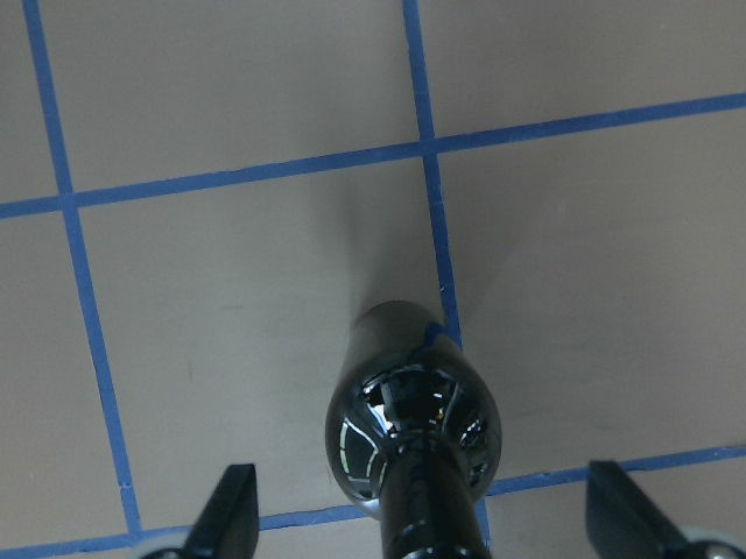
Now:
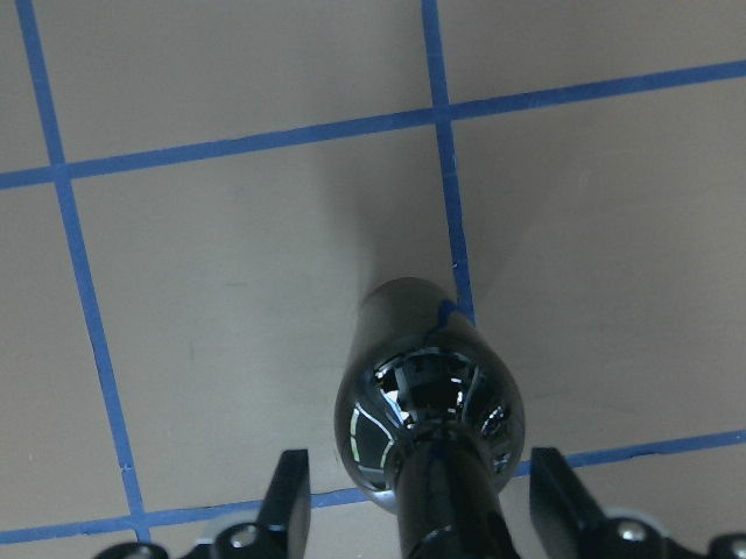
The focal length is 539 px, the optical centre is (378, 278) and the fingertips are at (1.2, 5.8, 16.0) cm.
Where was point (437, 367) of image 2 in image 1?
[420, 383]
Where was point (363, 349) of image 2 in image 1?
[351, 367]
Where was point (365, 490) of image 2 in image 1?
[355, 500]
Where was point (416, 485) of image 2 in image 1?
[397, 490]
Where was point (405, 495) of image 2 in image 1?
[387, 500]
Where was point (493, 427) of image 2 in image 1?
[471, 439]
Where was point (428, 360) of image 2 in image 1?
[412, 376]
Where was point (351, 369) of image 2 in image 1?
[341, 386]
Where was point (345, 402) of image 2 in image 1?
[335, 417]
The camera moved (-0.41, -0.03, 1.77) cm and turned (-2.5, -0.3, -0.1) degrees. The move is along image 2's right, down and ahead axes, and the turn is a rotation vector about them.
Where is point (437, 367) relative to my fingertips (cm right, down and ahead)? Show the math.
Same point in image 1: (420, 383)
Lens distortion: small
With the camera's turn undone = (420, 383) rotated by (2.5, 0.3, 0.1) degrees = (422, 359)
Disparity in x = 422 - 437 = -15 px
Pixels from centre = 422 - 378 = 44 px
Depth = (focal length · move right - pixels from centre · move ahead) / disparity = (539 · (-0.41) - 44 · 1.77) / (-15) = (-220.99 - 77.88) / (-15) = -298.87 / (-15) = 19.9 cm
Right of the camera = (x - centre x) · depth / focal length = (437 - 378) · 19.9 / 539 = 2.2 cm
Down from the camera = (y - centre y) · depth / focal length = (367 - 278) · 19.9 / 539 = 3.3 cm
Offset = (right, down, depth) - fingertips = (2.2, 3.3, 19.9) - (1.2, 5.8, 16.0) = (1.0, -2.5, 3.9) cm
Between the fingers? no
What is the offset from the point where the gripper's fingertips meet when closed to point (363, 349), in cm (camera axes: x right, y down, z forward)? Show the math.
Same point in image 1: (351, 367)
Lens distortion: small
With the camera's turn undone = (351, 367) rotated by (2.5, 0.3, 0.1) degrees = (354, 343)
Disparity in x = 354 - 363 = -9 px, too small to triangulate
Depth ≈ 21.3 cm
Right of the camera = (x - centre x) · depth / focal length = (363 - 378) · 21.3 / 539 = -0.6 cm
Down from the camera = (y - centre y) · depth / focal length = (349 - 278) · 21.3 / 539 = 2.8 cm
Offset = (right, down, depth) - fingertips = (-0.6, 2.8, 21.3) - (1.2, 5.8, 16.0) = (-1.8, -3.0, 5.3) cm
Between the fingers? no
